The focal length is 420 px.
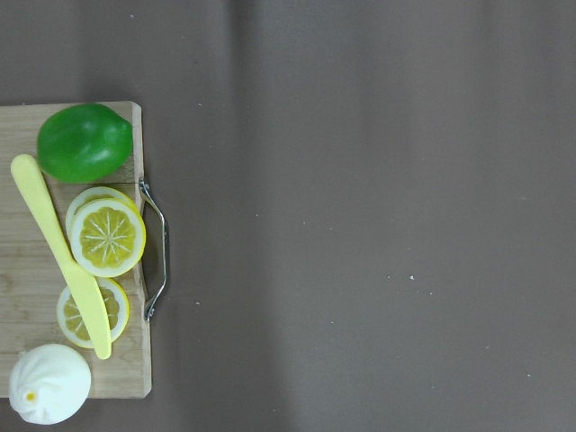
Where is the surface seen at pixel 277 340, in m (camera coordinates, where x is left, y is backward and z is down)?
(0.010, -0.345, 0.104)

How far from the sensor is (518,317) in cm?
33.5

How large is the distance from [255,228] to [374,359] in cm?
14.6

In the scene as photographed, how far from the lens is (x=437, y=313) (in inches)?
13.31

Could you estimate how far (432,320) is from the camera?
0.34 meters

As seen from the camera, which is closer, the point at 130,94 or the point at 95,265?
the point at 95,265

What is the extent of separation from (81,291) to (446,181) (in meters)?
0.30

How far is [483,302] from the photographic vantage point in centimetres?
33.6

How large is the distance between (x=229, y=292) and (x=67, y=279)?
0.12 metres

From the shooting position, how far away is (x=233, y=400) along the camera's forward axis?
348 mm

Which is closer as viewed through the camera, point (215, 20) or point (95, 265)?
point (95, 265)

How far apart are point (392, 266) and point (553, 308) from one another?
133 millimetres

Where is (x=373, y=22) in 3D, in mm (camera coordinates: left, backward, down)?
(-68, -333, -153)

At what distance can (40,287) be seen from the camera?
336mm

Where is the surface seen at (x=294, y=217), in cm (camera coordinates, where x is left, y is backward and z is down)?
(-0.5, -34.1, 0.2)

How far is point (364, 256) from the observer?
339 millimetres

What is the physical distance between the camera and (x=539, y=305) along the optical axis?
1.096ft

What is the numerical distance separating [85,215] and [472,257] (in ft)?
1.00

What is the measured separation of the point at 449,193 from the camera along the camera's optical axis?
33.4 centimetres

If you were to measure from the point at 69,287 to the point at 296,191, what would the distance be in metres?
0.19
